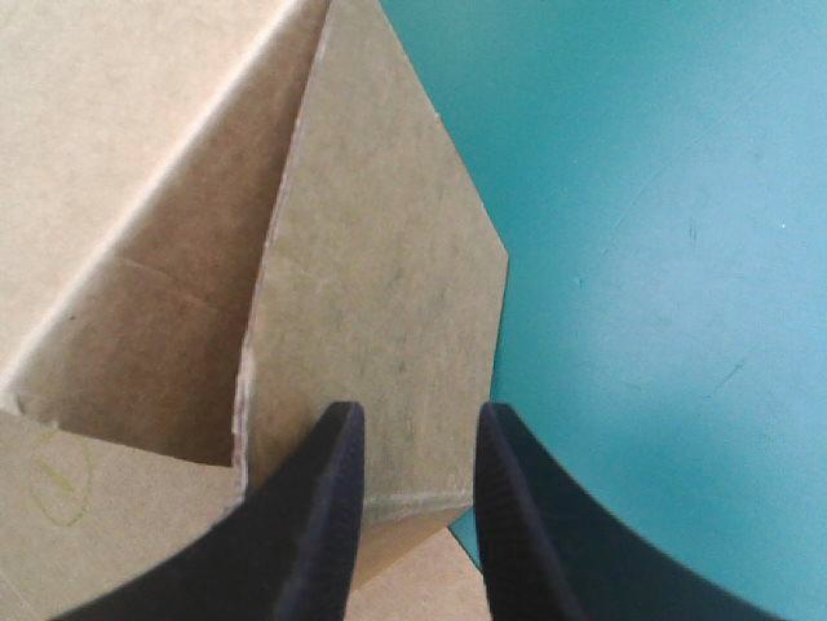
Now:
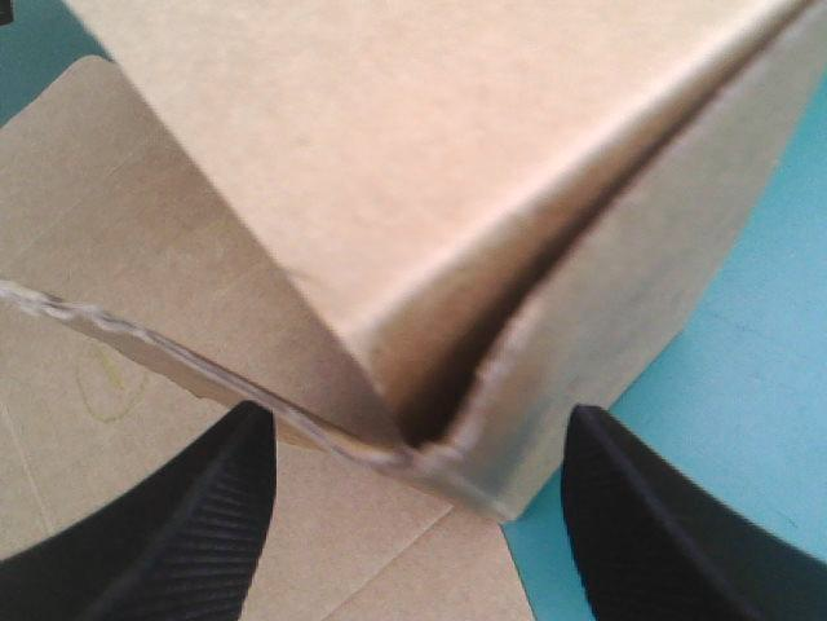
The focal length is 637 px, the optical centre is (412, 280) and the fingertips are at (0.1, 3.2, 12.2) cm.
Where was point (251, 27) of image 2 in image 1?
out of view
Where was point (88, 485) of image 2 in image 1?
[72, 588]
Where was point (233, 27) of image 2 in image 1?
out of view
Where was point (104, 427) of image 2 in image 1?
[69, 530]
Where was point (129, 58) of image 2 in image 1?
out of view
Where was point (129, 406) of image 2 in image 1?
[85, 503]
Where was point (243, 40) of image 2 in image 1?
out of view
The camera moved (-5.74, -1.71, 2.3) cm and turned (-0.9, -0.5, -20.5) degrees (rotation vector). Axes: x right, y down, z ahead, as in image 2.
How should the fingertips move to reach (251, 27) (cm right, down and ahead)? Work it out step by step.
Match in image 1: out of view, so can't triangulate
Estimated depth ≈ 10.4 cm
Right of the camera = (x - centre x) × depth / focal length = (251 - 412) × 10.4 / 637 = -2.6 cm
Down from the camera = (y - centre y) × depth / focal length = (27 - 280) × 10.4 / 637 = -4.1 cm
From the fingertips = (right, down, depth) - fingertips = (-2.6, -4.1, 10.4) - (0.1, 3.2, 12.2) = (-2.7, -7.3, -1.8) cm
Would closing now pinch that exact spot? no
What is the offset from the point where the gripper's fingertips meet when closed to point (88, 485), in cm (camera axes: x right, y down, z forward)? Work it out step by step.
Match in image 1: (72, 588)
Lens distortion: small
Without the rotation = (72, 588) rotated by (0.9, 0.5, 20.5) degrees = (-2, 439)
Parallax in x = -2 - 88 = -90 px
Pixels from centre = -2 - 412 = -414 px
Depth = (focal length × move right - pixels from centre × move ahead) / parallax = (637 × (-5.74) - (-414) × 2.3) / (-90) = (-3656.38 - (-952.2)) / (-90) = -2704.18 / (-90) = 30.0 cm
Right of the camera ≈ -15.0 cm
Down from the camera ≈ 9.6 cm
From the fingertips = (right, down, depth) - fingertips = (-15.0, 9.6, 30.0) - (0.1, 3.2, 12.2) = (-15.1, 6.4, 17.8) cm
Would closing now pinch that exact spot? no
